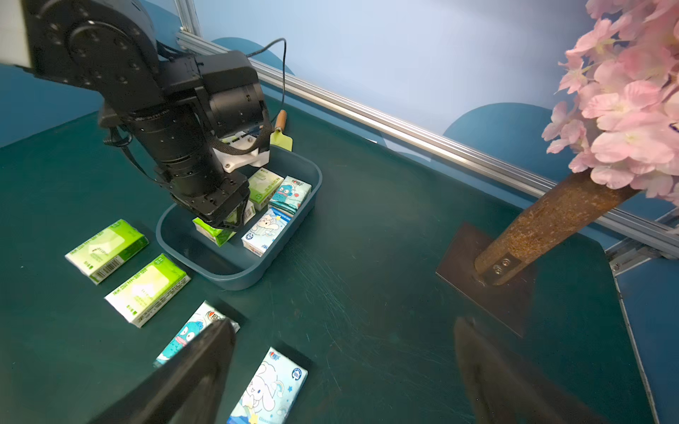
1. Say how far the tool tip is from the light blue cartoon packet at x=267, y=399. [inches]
9.5 inches
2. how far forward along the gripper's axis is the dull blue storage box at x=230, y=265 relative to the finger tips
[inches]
8.8 inches
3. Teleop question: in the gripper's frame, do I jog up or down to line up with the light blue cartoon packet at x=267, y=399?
down
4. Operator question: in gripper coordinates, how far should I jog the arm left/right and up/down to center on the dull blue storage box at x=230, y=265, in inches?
left by 6.8 inches, down by 6.4 inches
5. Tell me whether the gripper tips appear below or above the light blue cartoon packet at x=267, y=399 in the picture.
above
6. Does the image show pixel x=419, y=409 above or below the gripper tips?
below
